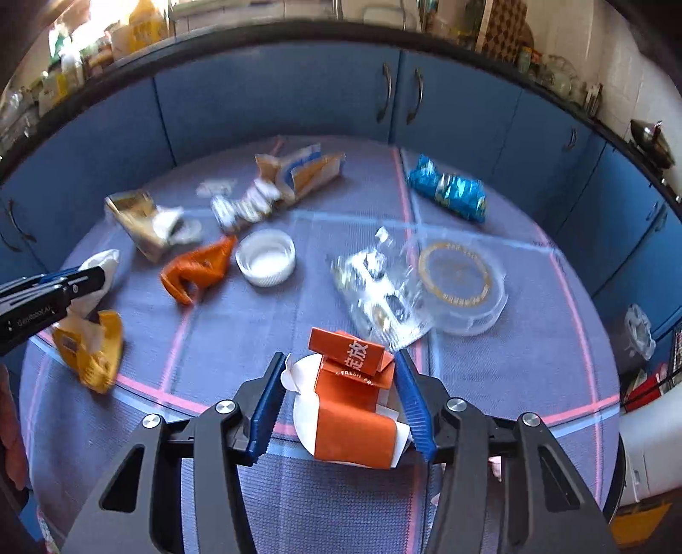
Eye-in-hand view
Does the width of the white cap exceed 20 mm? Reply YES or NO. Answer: YES.
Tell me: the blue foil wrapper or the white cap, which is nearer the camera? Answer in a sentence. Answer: Weighing the blue foil wrapper against the white cap for camera distance, the nearer is the white cap.
